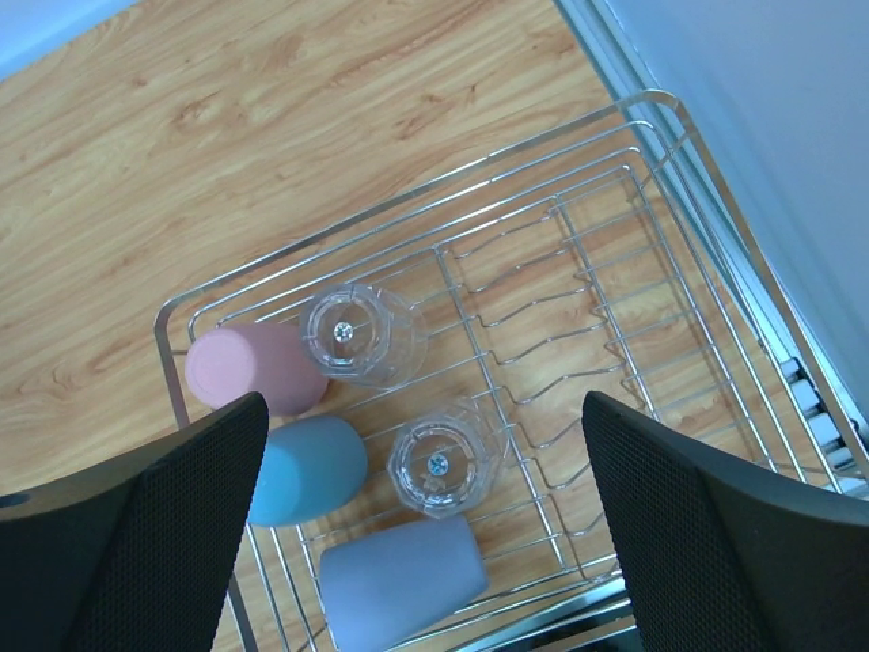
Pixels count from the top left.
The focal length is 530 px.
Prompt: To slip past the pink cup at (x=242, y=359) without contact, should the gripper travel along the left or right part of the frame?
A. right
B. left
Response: A.

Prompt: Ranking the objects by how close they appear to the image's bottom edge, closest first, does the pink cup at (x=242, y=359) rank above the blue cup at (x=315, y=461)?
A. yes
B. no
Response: B.

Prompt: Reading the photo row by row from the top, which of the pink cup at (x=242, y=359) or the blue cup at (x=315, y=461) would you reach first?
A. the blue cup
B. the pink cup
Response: B.

